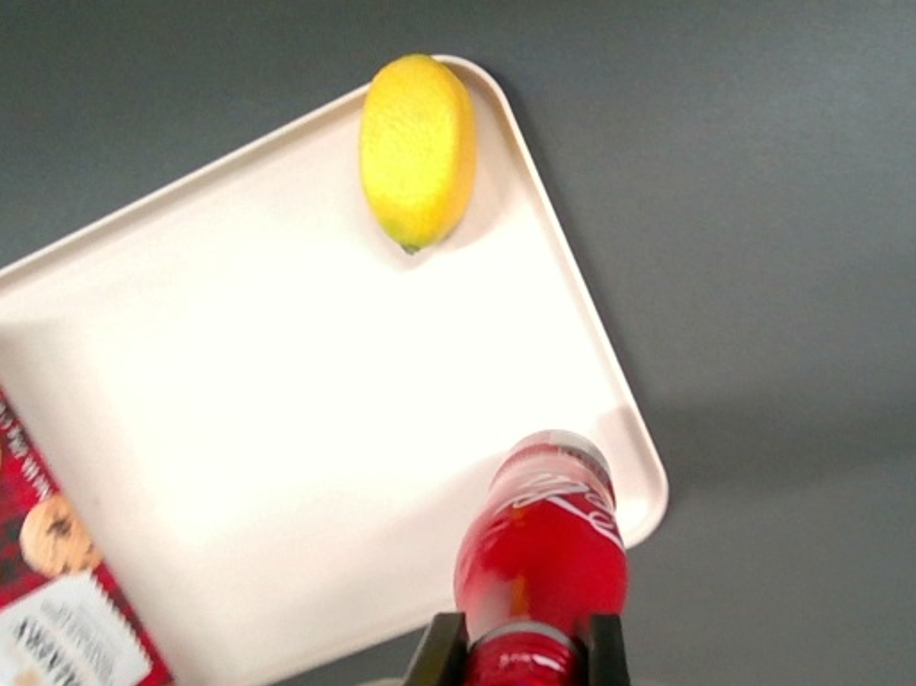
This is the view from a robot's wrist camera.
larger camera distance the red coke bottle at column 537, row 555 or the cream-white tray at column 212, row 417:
the cream-white tray
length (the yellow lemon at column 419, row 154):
8.2 cm
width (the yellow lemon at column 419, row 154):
5.1 cm
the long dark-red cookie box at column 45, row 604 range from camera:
34.4 cm
